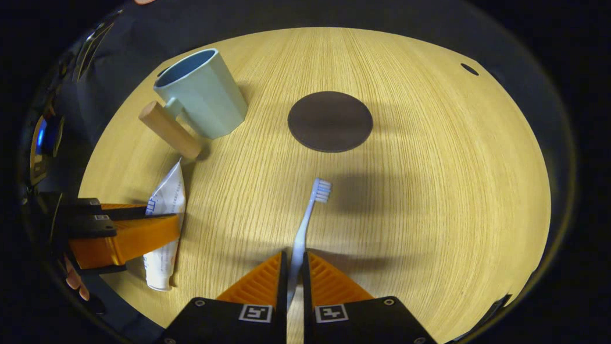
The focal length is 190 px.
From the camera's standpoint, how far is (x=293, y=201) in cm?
16.5

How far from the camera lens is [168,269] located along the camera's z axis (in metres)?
0.128

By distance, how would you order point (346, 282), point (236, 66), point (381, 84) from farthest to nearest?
point (236, 66)
point (381, 84)
point (346, 282)

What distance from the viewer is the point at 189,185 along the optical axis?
183 mm

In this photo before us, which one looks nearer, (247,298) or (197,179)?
(247,298)

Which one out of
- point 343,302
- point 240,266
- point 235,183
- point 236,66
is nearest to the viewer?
point 343,302

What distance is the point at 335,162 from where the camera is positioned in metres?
0.178

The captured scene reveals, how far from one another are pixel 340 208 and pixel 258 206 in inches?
2.93

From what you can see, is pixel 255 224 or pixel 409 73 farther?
pixel 409 73

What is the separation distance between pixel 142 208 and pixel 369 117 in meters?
0.269

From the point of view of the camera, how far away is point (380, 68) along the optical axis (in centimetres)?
24.1

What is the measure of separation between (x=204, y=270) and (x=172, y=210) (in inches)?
3.00

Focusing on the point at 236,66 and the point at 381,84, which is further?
the point at 236,66

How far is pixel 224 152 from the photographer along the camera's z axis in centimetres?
19.5

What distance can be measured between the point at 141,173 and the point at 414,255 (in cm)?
37.1

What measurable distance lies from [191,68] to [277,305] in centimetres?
26.8

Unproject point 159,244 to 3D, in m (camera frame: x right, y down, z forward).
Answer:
(-0.130, 0.074, 0.116)

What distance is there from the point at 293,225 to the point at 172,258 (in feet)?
0.448

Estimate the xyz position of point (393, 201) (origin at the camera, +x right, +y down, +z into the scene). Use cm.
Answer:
(8.1, 3.0, 15.6)

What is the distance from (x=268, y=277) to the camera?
0.334 feet

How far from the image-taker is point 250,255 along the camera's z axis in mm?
146

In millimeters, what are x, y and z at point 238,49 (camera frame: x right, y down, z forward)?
(-154, -341, 336)

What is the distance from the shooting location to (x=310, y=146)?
0.185 metres
